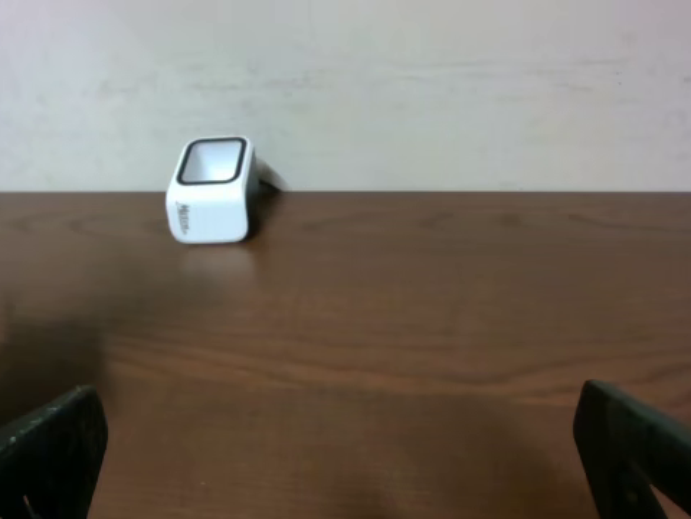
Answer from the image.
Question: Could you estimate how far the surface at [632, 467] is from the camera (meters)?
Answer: 0.081

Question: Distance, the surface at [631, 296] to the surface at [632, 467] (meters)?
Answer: 0.371

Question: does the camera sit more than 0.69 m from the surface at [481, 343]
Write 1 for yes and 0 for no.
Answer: 0

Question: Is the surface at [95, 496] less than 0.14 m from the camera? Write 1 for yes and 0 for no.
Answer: 0

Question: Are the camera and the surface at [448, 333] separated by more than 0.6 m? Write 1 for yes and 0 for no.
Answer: 0

